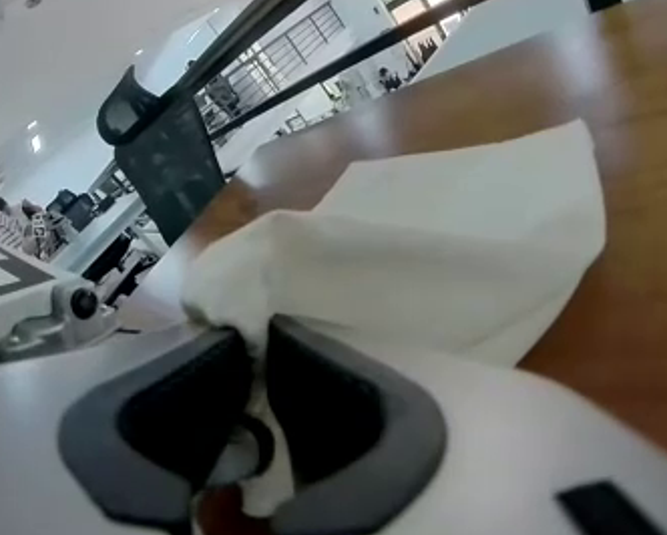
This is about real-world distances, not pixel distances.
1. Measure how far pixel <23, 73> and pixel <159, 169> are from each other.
434.1 centimeters
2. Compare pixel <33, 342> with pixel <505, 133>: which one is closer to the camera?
Pixel <33, 342>
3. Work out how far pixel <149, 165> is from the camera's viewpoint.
85.0 centimeters
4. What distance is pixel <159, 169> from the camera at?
84.4 centimeters
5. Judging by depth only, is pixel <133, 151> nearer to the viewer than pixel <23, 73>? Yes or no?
Yes
